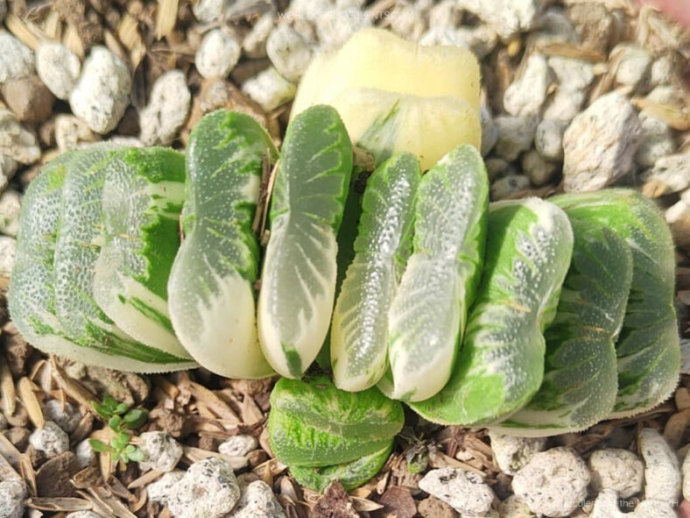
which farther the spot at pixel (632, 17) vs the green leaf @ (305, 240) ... the spot at pixel (632, 17)
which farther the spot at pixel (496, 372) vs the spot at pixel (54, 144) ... the spot at pixel (54, 144)
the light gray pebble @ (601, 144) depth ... 10.1 centimeters
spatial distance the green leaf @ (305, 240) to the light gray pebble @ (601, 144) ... 3.3 centimeters
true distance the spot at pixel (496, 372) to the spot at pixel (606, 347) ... 1.0 centimeters
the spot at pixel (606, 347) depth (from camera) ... 8.4 centimeters
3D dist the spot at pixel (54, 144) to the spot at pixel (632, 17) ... 6.0 centimeters
